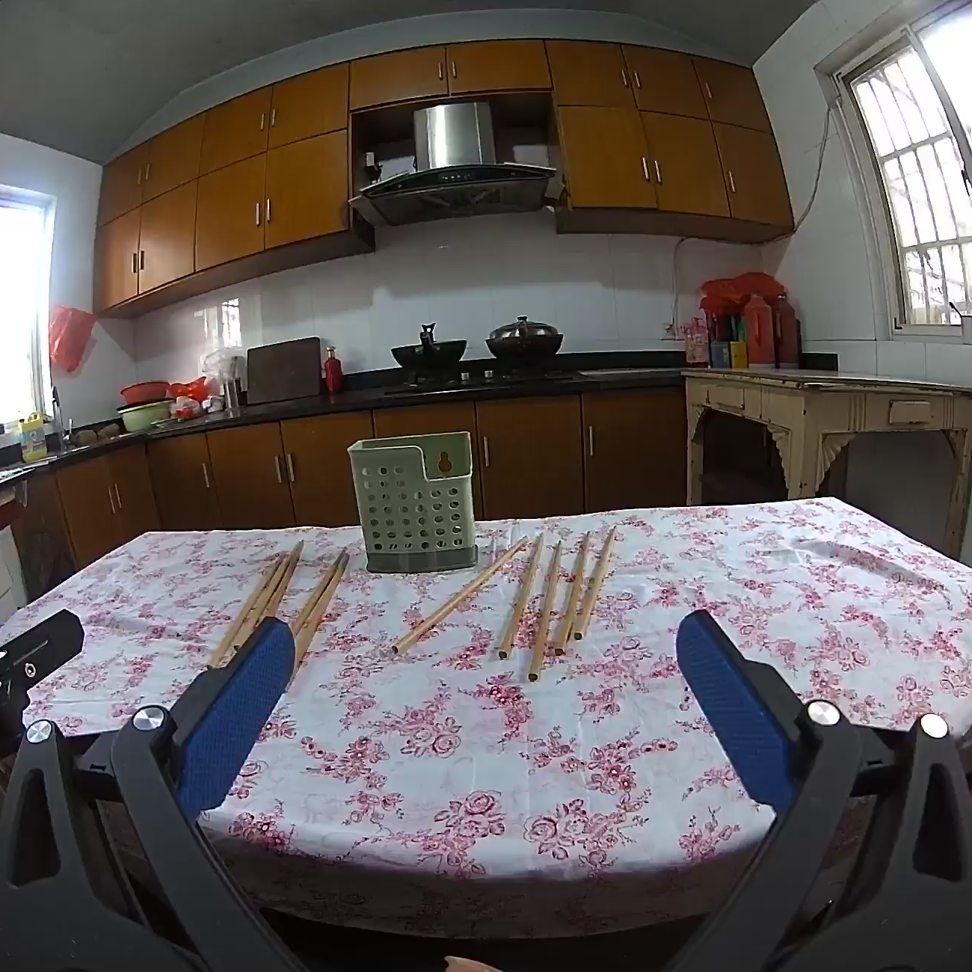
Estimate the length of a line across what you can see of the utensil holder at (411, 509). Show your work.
Physical size ≈ 12.7 cm
Opposite edges: (357, 508), (473, 500)
Size in pixels = sqrt((473 - 357)^2 + (508 - 500)^2) = 116 px
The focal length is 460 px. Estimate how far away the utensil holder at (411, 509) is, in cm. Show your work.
Depth = focal length * physical size / size in pixels = 460 * 12.7 / 116 = 50.4 cm
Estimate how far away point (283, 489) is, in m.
1.71
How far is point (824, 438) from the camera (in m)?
0.81
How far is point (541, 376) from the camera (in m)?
1.73
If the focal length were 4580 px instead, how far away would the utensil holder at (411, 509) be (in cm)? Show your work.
Depth = focal length * physical size / size in pixels = 4580 * 12.7 / 116 = 501.4 cm
